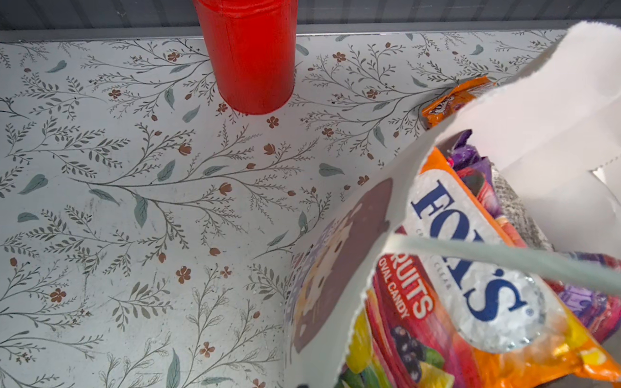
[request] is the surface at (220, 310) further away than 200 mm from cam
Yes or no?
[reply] yes
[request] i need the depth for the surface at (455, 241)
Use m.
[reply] about 0.142 m
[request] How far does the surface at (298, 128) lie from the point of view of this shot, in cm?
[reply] about 43.2 cm
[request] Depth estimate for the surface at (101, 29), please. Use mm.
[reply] about 487 mm
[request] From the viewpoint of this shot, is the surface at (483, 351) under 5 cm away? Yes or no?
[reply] no
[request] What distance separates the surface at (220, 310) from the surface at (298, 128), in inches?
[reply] about 9.2 in
